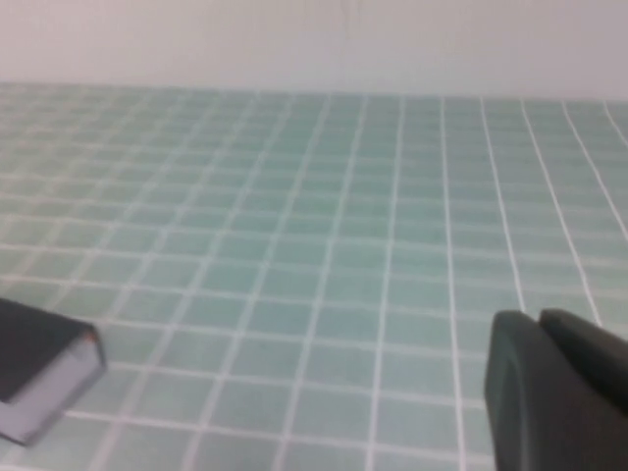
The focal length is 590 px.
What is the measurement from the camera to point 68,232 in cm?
51.6

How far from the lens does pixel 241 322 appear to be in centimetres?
41.2

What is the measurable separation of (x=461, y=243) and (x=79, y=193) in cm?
36.2

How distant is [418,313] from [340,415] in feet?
0.354

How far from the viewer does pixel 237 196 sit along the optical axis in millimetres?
571

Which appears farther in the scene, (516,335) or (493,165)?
(493,165)

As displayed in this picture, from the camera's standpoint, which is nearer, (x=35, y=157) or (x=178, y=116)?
(x=35, y=157)

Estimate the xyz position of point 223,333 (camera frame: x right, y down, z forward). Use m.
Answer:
(-0.060, 0.058, 0.402)

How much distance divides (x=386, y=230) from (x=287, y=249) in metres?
0.088

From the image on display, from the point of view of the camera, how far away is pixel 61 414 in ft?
1.129

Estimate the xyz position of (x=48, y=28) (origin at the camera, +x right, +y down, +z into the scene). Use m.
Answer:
(-0.320, -0.267, 0.730)

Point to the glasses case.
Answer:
(39, 367)

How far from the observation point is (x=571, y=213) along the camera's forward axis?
528mm

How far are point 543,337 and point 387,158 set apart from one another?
1.792 feet

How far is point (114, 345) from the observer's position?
0.393m

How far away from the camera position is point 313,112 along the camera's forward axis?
0.752m

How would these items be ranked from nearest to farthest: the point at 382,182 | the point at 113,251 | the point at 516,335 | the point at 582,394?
1. the point at 582,394
2. the point at 516,335
3. the point at 113,251
4. the point at 382,182

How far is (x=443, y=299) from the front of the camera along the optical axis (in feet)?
1.404
